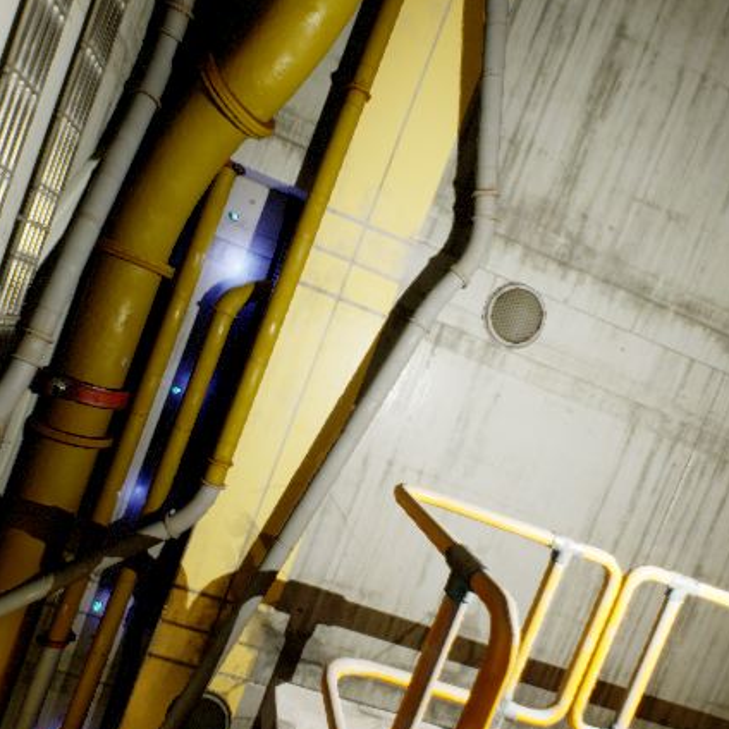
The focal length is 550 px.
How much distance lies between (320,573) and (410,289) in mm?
3775

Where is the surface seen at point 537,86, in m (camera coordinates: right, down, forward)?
(2.09, -3.39, 7.17)

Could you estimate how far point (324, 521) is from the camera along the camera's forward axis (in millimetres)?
6872

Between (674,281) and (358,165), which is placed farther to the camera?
(674,281)

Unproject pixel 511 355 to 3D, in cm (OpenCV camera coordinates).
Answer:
(186, -10, 726)

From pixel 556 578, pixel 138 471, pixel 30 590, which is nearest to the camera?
pixel 556 578

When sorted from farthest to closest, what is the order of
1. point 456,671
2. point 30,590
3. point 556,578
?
point 456,671 > point 30,590 > point 556,578

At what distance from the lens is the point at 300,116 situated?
6.62 metres

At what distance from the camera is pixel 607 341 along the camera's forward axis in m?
7.51

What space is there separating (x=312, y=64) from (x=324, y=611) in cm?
633

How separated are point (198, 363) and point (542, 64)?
5.58m

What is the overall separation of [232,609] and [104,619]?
5.57ft

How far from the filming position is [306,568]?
270 inches

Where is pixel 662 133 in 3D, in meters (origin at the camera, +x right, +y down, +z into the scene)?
(3.77, -2.92, 7.52)

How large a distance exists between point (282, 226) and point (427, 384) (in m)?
2.70

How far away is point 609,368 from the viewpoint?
7.53 m

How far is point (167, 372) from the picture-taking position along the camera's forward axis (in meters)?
6.86

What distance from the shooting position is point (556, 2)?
717 cm

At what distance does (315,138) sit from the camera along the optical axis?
6.66m

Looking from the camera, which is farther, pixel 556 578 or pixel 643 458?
pixel 643 458

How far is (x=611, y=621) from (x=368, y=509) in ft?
13.4

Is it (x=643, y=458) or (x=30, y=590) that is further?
(x=643, y=458)

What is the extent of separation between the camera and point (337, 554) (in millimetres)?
6928
